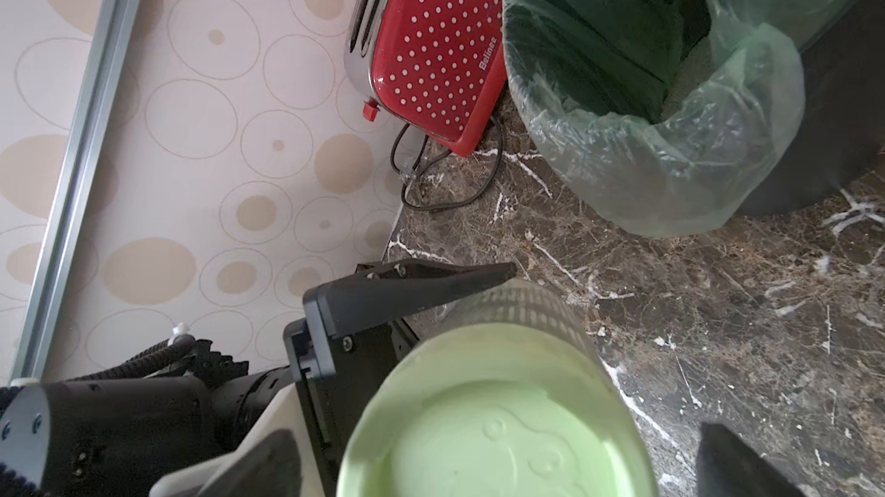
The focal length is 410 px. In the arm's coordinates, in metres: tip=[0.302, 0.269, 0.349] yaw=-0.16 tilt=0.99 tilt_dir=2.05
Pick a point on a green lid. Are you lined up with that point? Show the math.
Green lid: pixel (497, 473)
Spot straight below the gripper: (499, 449)
Offset right in the picture ≈ 0.000 m
Offset up in the picture ≈ -0.005 m
Picture right, in the arm's axes = (cos(yaw), sin(yaw)) = (cos(-0.16), sin(-0.16)) = (0.987, -0.159)
Picture up, in the arm's axes = (-sin(yaw), cos(yaw)) = (0.159, 0.987)
Move = offset right × picture right + offset up × picture up = 0.000 × (0.987, -0.159) + (-0.005) × (0.159, 0.987) = (-0.001, -0.005) m
Target = tip + move = (0.302, 0.269) + (-0.001, -0.005) = (0.301, 0.264) m
Length of the move = √((-0.001)² + (-0.005)²) = 0.005 m
Lined up (within 0.02 m)? 0.005 < 0.02, so yes
